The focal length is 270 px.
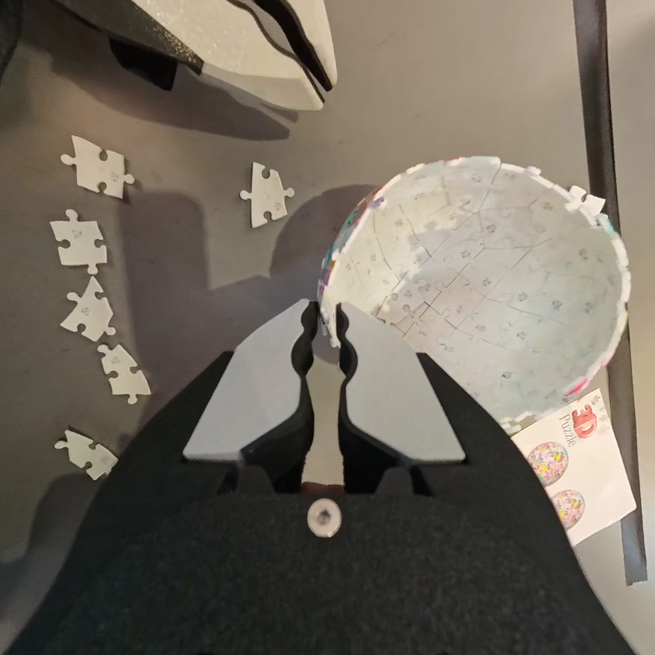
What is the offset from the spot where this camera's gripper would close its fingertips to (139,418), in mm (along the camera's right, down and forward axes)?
(-139, 78, 61)

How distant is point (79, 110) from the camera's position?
16.6 centimetres

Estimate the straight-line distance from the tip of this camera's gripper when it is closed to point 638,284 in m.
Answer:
0.278

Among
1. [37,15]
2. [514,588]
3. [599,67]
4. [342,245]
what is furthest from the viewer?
[599,67]

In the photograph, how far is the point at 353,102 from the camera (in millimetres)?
183

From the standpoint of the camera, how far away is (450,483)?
2.30 inches

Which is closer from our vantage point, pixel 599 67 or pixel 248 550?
pixel 248 550

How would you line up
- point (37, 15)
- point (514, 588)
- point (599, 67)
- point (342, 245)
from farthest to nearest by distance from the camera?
point (599, 67)
point (37, 15)
point (342, 245)
point (514, 588)

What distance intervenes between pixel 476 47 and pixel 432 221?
0.133m

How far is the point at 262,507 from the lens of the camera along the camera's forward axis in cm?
5.0

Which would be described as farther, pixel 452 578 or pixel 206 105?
pixel 206 105

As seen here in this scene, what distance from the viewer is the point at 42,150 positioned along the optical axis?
0.551 feet

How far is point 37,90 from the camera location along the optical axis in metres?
0.162

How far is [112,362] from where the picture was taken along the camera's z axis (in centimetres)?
19.3

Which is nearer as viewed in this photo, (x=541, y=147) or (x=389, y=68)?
(x=389, y=68)

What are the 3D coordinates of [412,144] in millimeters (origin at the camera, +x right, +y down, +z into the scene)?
(60, -128, 192)

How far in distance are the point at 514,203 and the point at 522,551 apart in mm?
143

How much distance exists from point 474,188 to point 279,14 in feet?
0.370

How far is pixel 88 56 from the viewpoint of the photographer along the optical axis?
6.38 inches

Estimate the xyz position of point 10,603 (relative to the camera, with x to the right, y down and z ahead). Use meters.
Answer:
(-0.250, 0.219, 0.217)

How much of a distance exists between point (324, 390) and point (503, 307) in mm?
136

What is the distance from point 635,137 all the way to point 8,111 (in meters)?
0.425

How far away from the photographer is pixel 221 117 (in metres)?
0.176

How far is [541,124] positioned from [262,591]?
295mm

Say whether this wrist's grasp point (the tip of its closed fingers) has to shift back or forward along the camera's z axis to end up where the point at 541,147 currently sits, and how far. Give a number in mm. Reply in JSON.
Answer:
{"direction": "forward", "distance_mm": 59}

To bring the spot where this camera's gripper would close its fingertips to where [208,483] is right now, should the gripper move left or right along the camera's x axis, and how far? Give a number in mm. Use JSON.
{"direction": "left", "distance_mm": 24}

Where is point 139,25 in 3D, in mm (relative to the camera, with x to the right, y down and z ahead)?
(-65, -104, 95)
